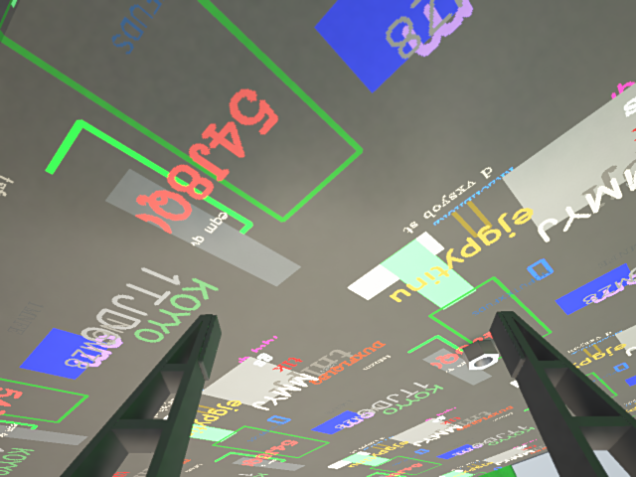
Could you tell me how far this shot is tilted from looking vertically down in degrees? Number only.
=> 44
